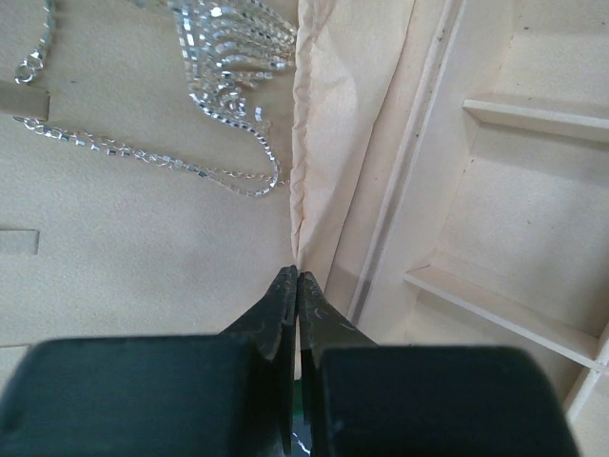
How far would I have to move to get from pixel x=115, y=109 to pixel x=373, y=188 in a straight line? Give it in cm. Tell me briefly.
Close to 9.9 cm.
Estimate how far from the lens pixel x=373, y=188 is. Give it in cm. Tell me briefly.
Around 15.6 cm.
Checking: how far is pixel x=506, y=119 from my camera right now? Give it in cm. Tell me briefly.
The camera is 16.4 cm from pixel x=506, y=119.
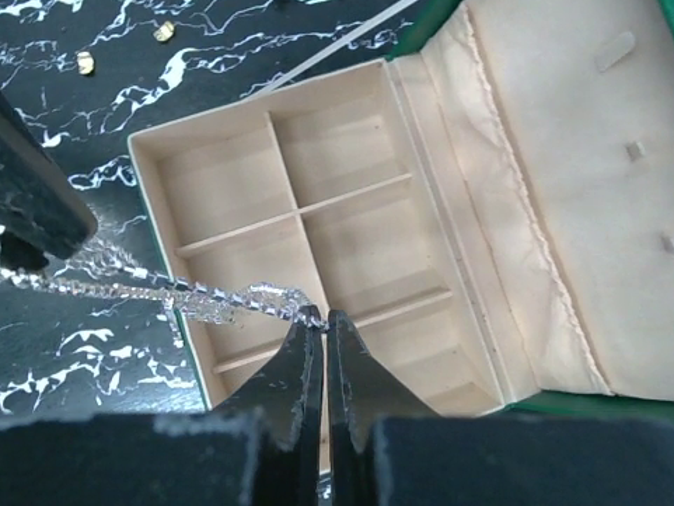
How far would I have to move to get from pixel x=231, y=37 to pixel x=510, y=283 in a straight line? Give it in cm. Tell me briefly.
Close to 26.1 cm.
Estimate how far from the lens pixel x=495, y=77 is. Give it in cm. Tell me briefly.
Around 28.8 cm.
Checking: how far is pixel x=564, y=391 from my camera right now? Give it in cm. Tell me briefly.
The camera is 30.6 cm from pixel x=564, y=391.
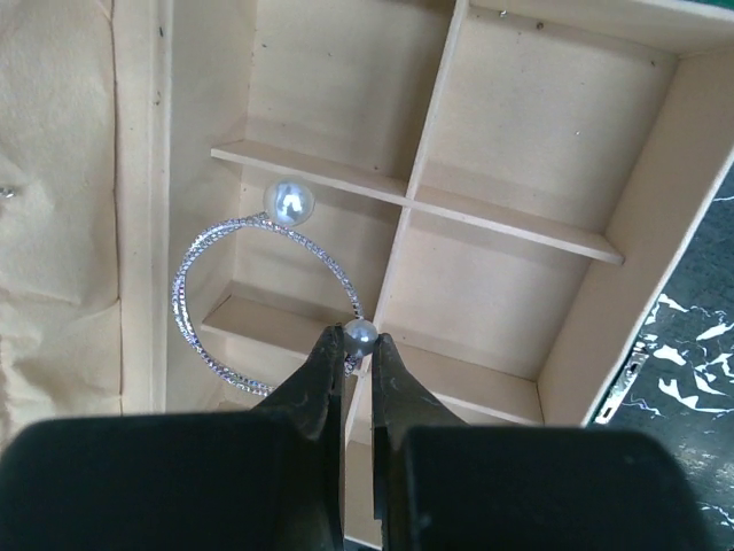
How far would I have to move to get from pixel x=137, y=46 to pixel x=4, y=141 in a straight line? Give it in cm. Tell me briefly.
Close to 4.8 cm.
Estimate how far from the lens pixel x=1, y=142 is. Give it in cm. Tell me briefly.
Around 12.5 cm.
Checking: how far is pixel x=700, y=178 from my camera right now? Give it in cm. Tell me briefly.
The camera is 12.6 cm from pixel x=700, y=178.
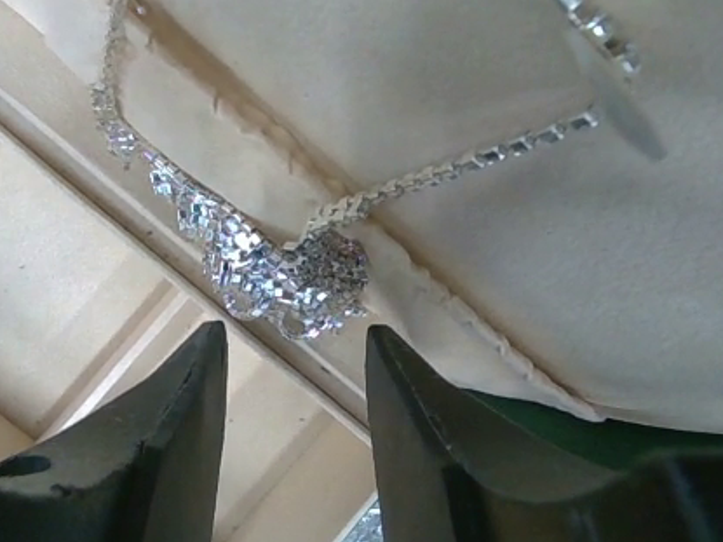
How far would I have to move to get from pixel x=476, y=420 to pixel x=413, y=93 in a straight line? Give it in cm. Tell me briefly.
Close to 4.4 cm.
Estimate how far from the lens pixel x=443, y=175 is. Give it in cm. Tell me briefly.
Around 9.6 cm.
Checking: how far is pixel x=413, y=93 from my camera right now? Give it in cm. Tell me briefly.
The camera is 8.5 cm from pixel x=413, y=93.
